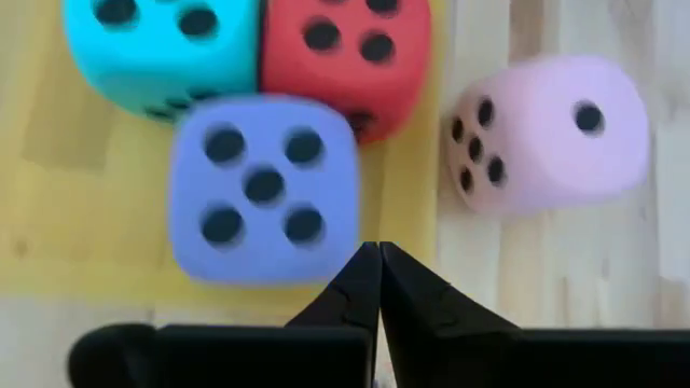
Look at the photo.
> how wide the purple die at 264,203 is (mm)? Reply in plain English.
Looks like 77 millimetres.
> The red die at 346,46 is how far from the camera (mm)? Reply in plain English.
The red die at 346,46 sits about 158 millimetres away.
